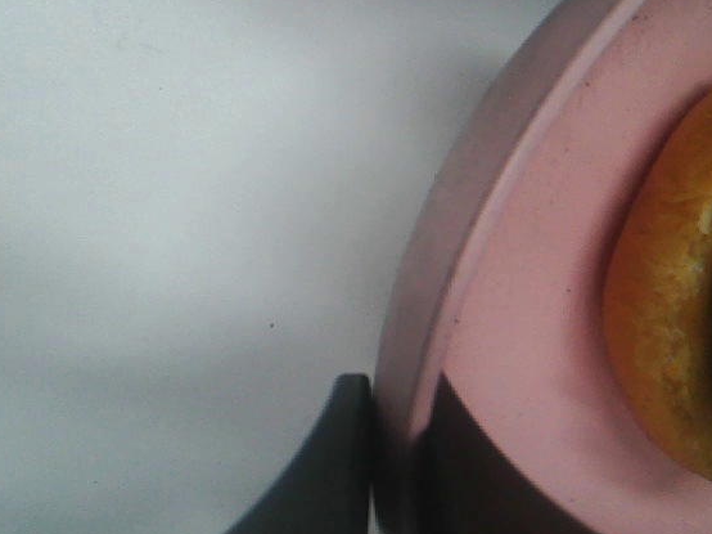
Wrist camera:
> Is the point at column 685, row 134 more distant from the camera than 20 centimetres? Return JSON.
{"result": false}
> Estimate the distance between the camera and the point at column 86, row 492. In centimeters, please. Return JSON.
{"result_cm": 20.0}
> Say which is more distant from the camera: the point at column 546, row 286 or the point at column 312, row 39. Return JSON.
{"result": "point at column 312, row 39"}
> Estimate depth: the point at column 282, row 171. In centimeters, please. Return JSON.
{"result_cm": 20.7}
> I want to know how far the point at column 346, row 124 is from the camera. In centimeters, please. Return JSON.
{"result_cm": 21.5}
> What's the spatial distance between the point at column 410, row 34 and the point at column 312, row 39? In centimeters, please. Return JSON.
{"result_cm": 3.8}
